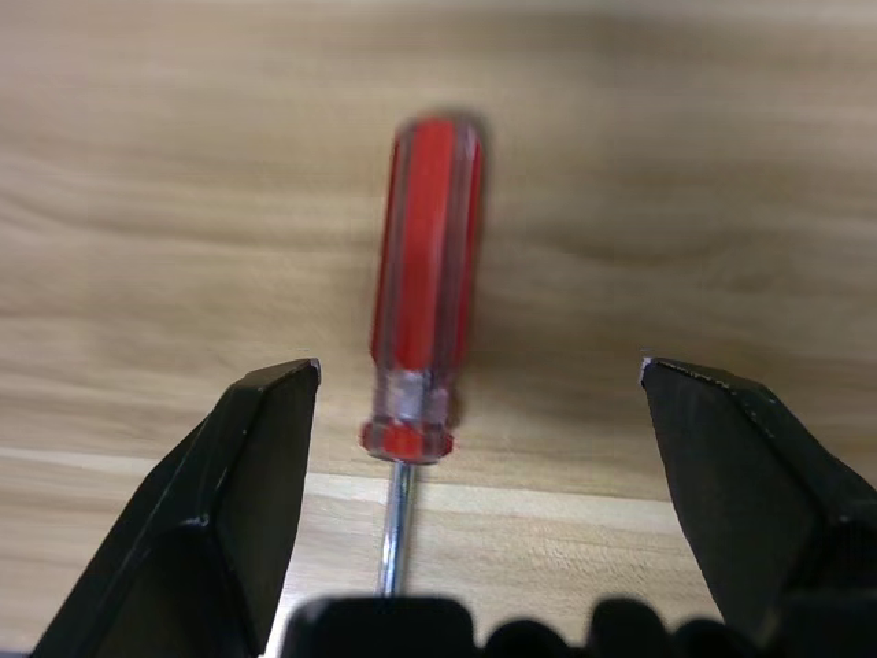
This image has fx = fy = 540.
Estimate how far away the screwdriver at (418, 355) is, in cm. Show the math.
Physical span ≈ 2.2 cm
Edge pixels: (371, 350), (460, 360)
Apparent span = √((460 - 371)² + (360 - 350)²) = 90 px
Distance = focal length · physical span / apparent span = 540 · 2.2 / 90 = 13.2 cm
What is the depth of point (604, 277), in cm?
14.4
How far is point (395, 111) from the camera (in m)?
0.152
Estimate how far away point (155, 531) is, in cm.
6.0
